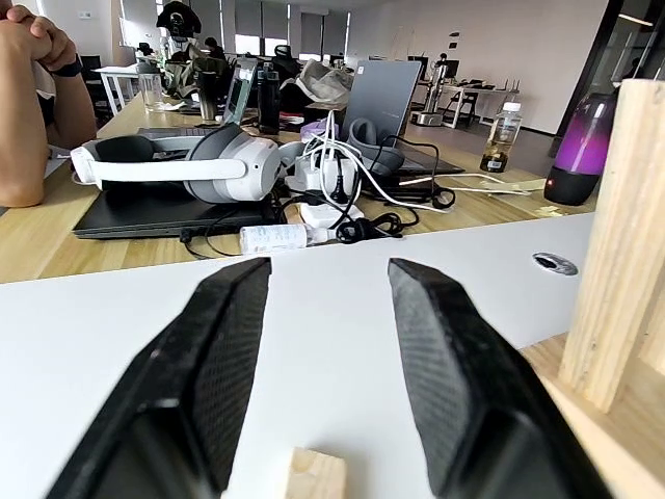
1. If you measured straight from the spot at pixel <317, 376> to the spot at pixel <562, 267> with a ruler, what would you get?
40.5cm.
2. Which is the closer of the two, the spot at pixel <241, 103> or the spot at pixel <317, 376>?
The spot at pixel <317, 376>.
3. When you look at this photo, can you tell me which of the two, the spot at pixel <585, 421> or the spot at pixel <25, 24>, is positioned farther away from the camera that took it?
The spot at pixel <25, 24>.
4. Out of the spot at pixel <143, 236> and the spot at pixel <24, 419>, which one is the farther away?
The spot at pixel <143, 236>.
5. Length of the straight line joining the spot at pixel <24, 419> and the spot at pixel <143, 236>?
27.1cm.
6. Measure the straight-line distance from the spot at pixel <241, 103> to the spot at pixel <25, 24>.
49.5cm.
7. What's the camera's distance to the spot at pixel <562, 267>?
45.5cm.
